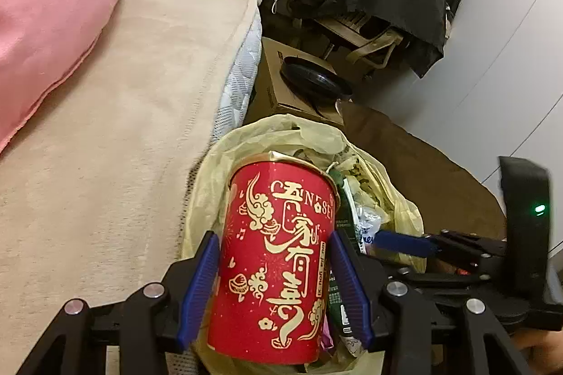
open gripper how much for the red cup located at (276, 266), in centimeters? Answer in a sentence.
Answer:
The span of the red cup located at (276, 266) from edge to edge is 4.3cm.
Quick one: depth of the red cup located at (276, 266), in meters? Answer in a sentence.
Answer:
The estimated depth of the red cup located at (276, 266) from the camera is 0.098m.
